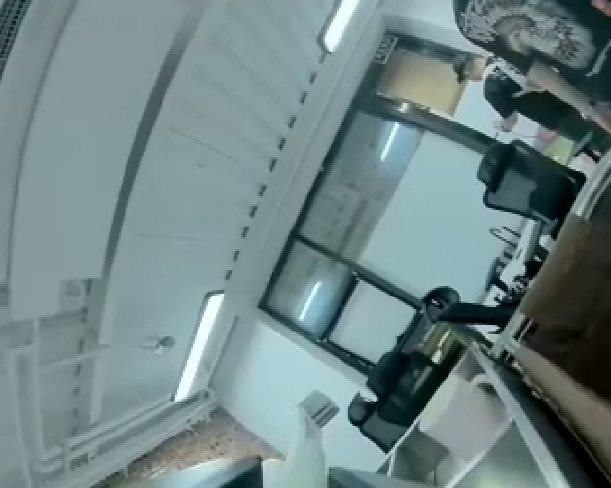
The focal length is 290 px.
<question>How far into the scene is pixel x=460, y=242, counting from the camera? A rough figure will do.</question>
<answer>2.59 m or so.</answer>
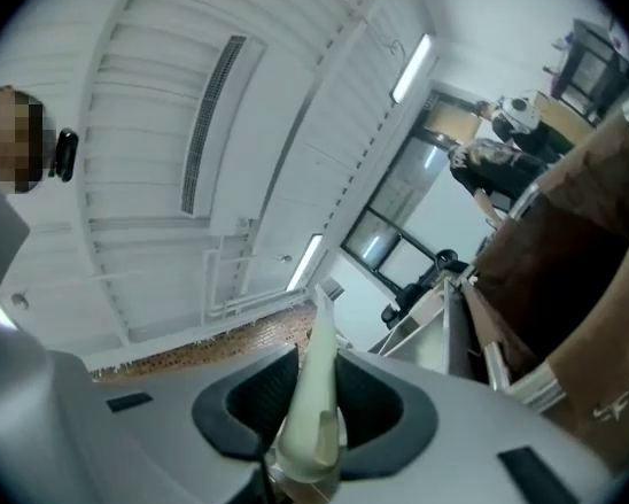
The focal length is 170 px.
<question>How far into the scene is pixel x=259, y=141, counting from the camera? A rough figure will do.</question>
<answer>1.21 m or so.</answer>
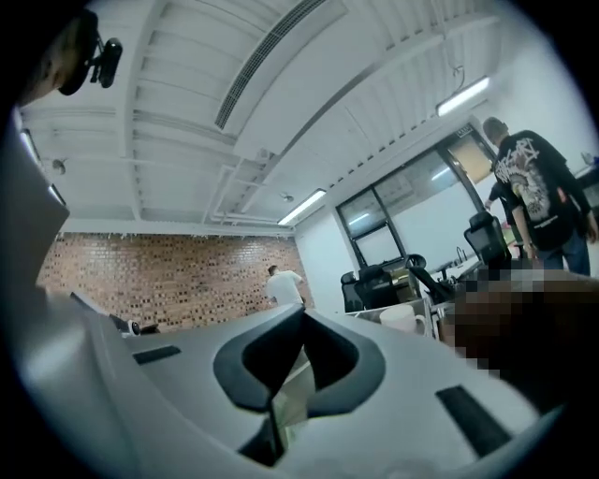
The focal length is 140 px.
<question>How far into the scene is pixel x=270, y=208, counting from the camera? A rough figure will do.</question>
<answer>2.97 m or so.</answer>
